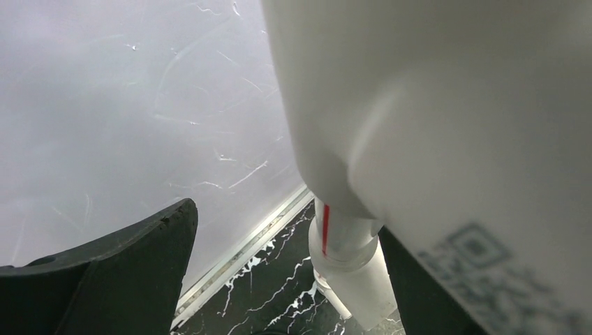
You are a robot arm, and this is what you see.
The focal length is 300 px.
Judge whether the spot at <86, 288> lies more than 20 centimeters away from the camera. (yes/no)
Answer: No.
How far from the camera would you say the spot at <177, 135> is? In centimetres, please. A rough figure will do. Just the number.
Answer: 24
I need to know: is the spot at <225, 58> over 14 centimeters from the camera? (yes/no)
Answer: Yes.
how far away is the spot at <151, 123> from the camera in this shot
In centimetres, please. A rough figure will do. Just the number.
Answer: 21
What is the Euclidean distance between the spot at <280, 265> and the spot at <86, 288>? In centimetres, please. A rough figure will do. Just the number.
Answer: 41
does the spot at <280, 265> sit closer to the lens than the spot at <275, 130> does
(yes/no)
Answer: No.
